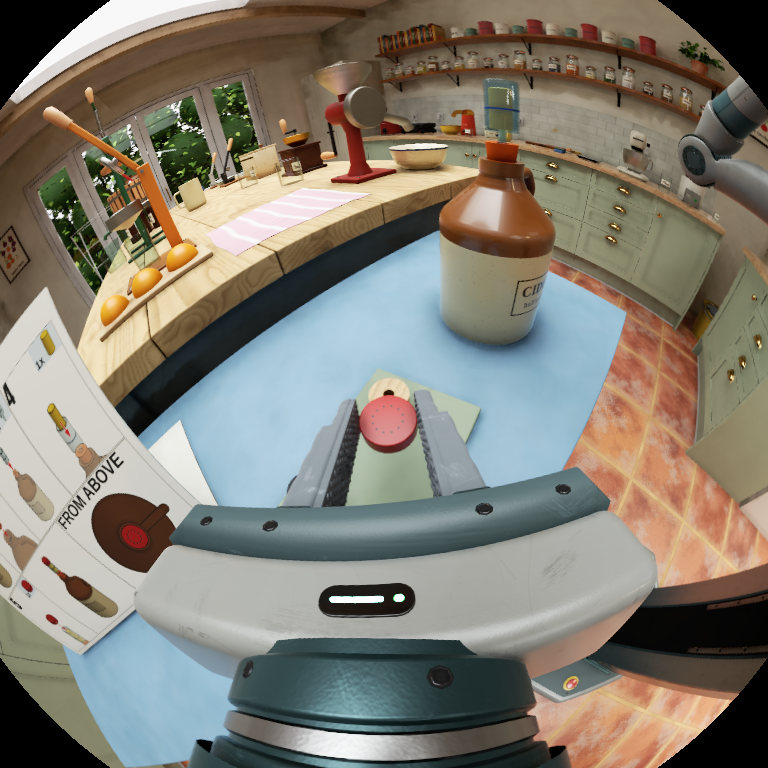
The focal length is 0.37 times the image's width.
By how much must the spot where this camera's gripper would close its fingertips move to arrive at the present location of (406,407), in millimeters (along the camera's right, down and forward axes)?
(14, -2, -3)

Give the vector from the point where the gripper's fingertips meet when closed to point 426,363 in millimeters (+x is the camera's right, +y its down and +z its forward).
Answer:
(50, -44, 137)

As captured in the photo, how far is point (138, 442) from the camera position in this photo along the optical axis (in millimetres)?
181

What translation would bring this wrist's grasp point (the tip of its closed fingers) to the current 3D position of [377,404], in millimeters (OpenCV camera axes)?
(-7, -4, 2)

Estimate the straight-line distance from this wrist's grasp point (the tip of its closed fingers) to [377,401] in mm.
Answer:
10

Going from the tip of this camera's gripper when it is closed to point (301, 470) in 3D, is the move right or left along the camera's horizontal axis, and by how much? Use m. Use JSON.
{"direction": "left", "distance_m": 0.038}

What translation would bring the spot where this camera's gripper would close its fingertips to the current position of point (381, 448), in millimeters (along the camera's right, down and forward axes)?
(-4, 26, -15)

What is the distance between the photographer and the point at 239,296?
1.203 feet

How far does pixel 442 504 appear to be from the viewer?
7.1cm

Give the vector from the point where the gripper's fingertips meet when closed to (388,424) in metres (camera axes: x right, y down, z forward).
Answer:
(0.001, 0.010, -0.010)

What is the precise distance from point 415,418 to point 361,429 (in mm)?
39

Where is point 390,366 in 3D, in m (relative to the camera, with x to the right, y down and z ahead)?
(0.008, -0.021, 0.348)

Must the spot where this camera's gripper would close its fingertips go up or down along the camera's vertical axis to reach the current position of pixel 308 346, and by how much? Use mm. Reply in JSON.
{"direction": "up", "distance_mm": 72}

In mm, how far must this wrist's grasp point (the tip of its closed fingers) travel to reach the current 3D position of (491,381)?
166

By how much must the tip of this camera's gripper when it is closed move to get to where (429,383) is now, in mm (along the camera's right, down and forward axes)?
(50, -19, 118)

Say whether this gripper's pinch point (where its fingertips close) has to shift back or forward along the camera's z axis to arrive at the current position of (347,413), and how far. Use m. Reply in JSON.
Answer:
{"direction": "back", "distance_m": 0.030}

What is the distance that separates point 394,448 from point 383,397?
41mm

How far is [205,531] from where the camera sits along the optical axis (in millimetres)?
65

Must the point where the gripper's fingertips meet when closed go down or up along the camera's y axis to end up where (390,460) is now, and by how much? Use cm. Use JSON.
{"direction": "down", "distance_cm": 5.4}
